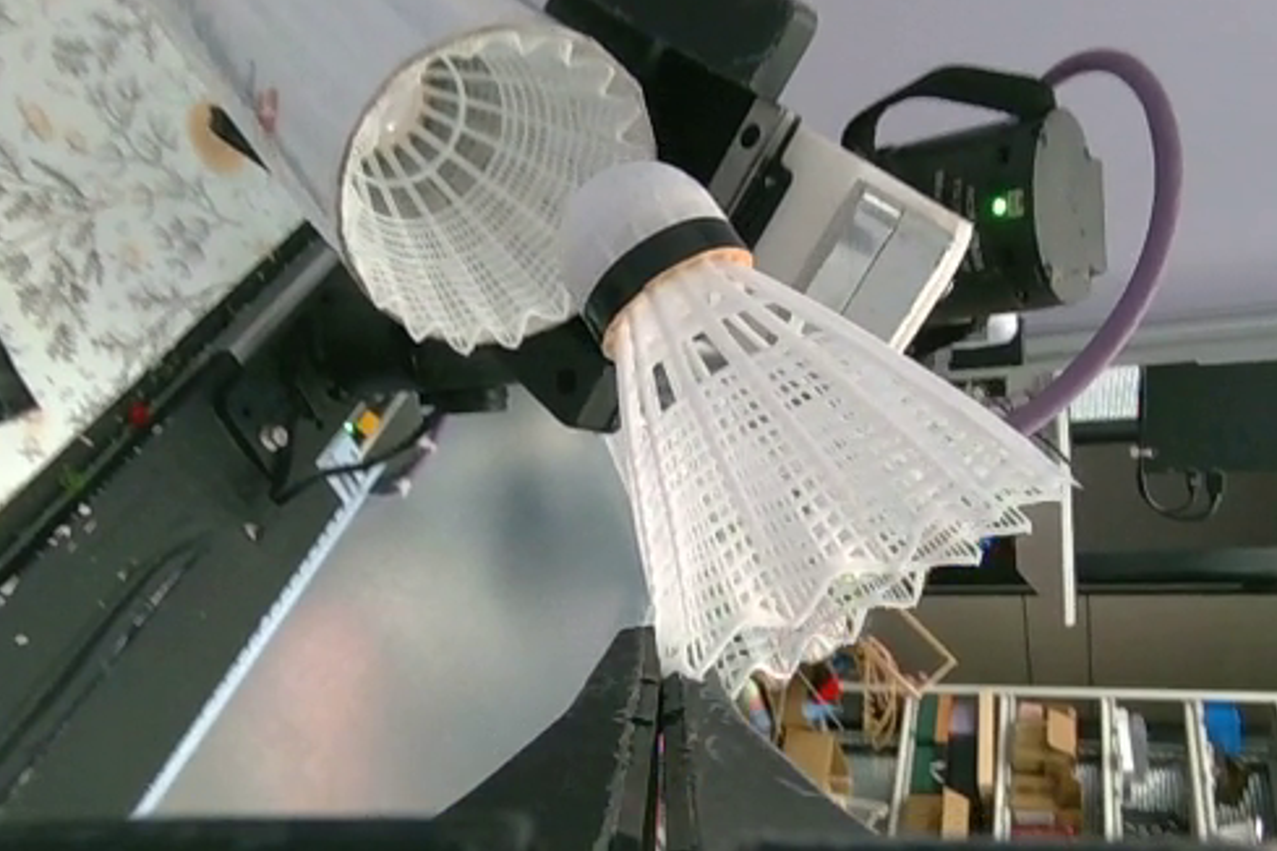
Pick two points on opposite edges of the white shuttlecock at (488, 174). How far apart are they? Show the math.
Real size ≈ 6.4 cm
Edges: (411, 332), (561, 28)
Apparent size = √((561 − 411)² + (332 − 28)²) = 339 px
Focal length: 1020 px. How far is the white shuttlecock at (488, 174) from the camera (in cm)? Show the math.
Distance from the camera = focal length × real size ÷ apparent size = 1020 × 6.4 ÷ 339 = 19.3 cm
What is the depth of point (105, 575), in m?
0.472
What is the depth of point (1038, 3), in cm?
66.6
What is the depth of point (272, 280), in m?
0.581
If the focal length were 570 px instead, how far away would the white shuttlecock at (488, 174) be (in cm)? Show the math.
Distance from the camera = focal length × real size ÷ apparent size = 570 × 6.4 ÷ 339 = 10.8 cm
